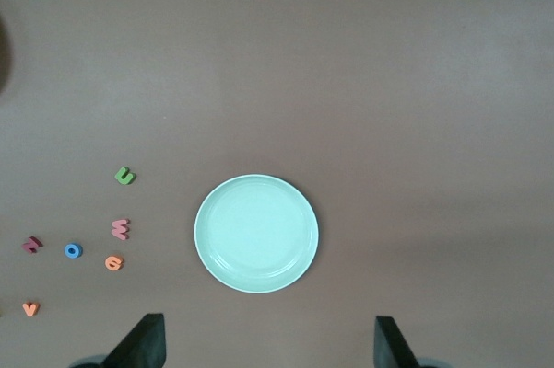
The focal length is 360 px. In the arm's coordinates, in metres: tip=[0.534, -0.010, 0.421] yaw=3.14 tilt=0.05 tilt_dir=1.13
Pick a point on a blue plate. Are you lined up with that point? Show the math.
Blue plate: at (255, 229)
Spot straight below the gripper: (292, 191)
Gap right in the picture ~ -0.062 m
Gap up in the picture ~ -0.066 m
Picture right, in the arm's axes = (cos(yaw), sin(yaw)) = (cos(3.14), sin(3.14)) = (-1.000, 0.002)
Picture up, in the arm's axes = (-sin(yaw), cos(yaw)) = (-0.002, -1.000)
Move = gap right * picture right + gap up * picture up = -0.062 * (-1.000, 0.002) + (-0.066) * (-0.002, -1.000) = (0.062, 0.066) m
Target = tip + move = (0.534, -0.010) + (0.062, 0.066) = (0.596, 0.056) m
Length of the move = sqrt(0.062**2 + 0.066**2) = 0.091 m
Lined up (within 0.02 m)? 0.091 >= 0.02, so no
